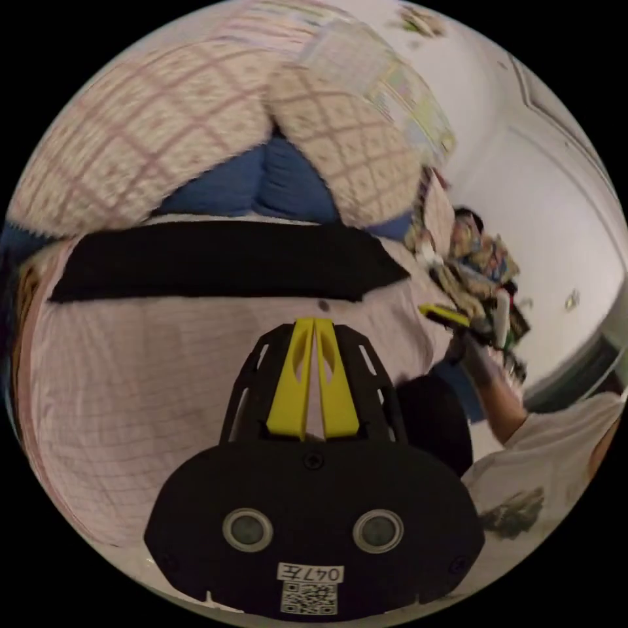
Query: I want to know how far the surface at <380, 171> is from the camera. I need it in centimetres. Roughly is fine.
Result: 114 centimetres
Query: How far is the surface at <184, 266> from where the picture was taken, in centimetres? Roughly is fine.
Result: 56 centimetres
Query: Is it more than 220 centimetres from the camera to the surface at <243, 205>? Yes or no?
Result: no
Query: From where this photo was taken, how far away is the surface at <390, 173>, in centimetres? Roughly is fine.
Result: 119 centimetres
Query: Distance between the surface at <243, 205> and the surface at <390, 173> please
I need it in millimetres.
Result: 1220 millimetres
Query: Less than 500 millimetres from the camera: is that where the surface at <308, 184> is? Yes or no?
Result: no
